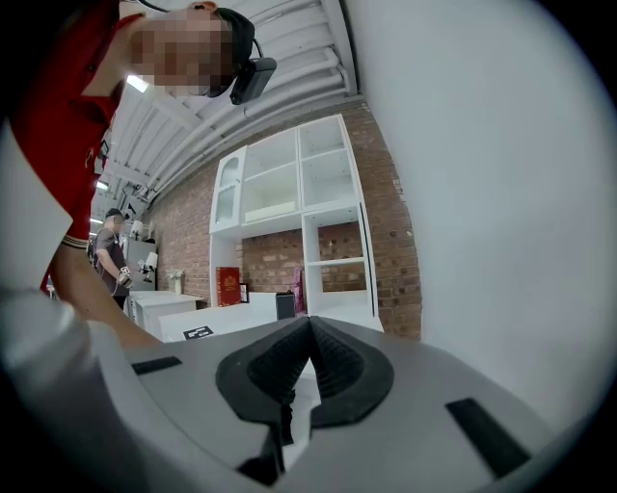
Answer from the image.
| depth order the spot at [210, 157] vs the spot at [262, 130] - farther | spot at [210, 157] |
| estimated 3D distance, the spot at [359, 183] to the spot at [264, 317] (m) | 0.812 |
| nearer of the spot at [226, 276] and the spot at [359, 183] | spot at [359, 183] |
| camera-nearest of the spot at [236, 258] and the spot at [264, 317] | spot at [264, 317] |
| depth of the spot at [373, 307] (m) | 0.552 |
| the spot at [226, 276] / the spot at [210, 157] distance (m) | 1.849 |
